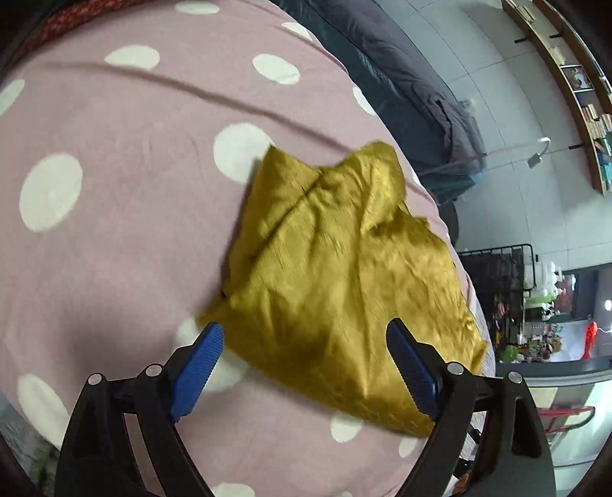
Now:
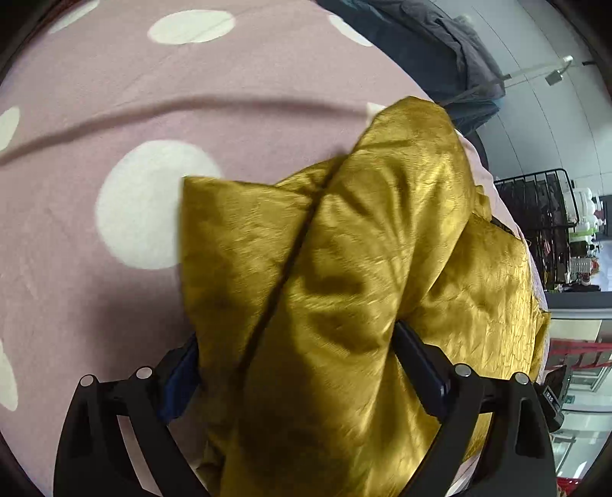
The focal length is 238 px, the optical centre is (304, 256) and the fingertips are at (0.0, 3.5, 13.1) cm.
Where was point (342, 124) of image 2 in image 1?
[342, 154]
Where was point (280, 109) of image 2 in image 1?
[314, 136]
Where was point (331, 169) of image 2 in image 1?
[330, 169]
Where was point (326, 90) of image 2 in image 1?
[340, 134]
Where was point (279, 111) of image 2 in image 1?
[313, 136]
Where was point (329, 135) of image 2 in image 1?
[334, 157]
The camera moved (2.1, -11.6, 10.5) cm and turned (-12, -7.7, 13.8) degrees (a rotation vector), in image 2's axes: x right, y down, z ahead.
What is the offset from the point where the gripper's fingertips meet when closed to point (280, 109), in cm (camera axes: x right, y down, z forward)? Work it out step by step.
Match in image 1: (314, 136)
Lens distortion: significant, but it mostly cancels in the depth
Corrected for the turn = (314, 136) rotated by (12, 7.7, -13.8) degrees = (310, 61)
Shift in y = 61 − 109 = -48 px
Pixels from centre = 61 − 256 = -195 px
Depth = (focal length × move down − pixels from centre × move ahead) ÷ shift = (238 × (-11.6) − (-195) × 10.5) ÷ (-48) = (-2760.8 − (-2047.5)) ÷ (-48) = -713.3 ÷ (-48) = 14.9 cm
Right of the camera ≈ -1.8 cm
Down from the camera ≈ -10.8 cm
Offset = (right, down, depth) − fingertips = (-1.8, -10.8, 14.9) − (0.0, 3.5, 13.1) = (-1.8, -14.3, 1.8) cm
Between the fingers? no
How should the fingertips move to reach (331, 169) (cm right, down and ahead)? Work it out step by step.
Match in image 1: (330, 169)
Lens distortion: too large to triangulate
Depth ≈ 13.7 cm
Right of the camera ≈ 1.6 cm
Down from the camera ≈ -5.3 cm
Offset = (right, down, depth) − fingertips = (1.6, -5.3, 13.7) − (0.0, 3.5, 13.1) = (1.6, -8.8, 0.6) cm
Between the fingers? no
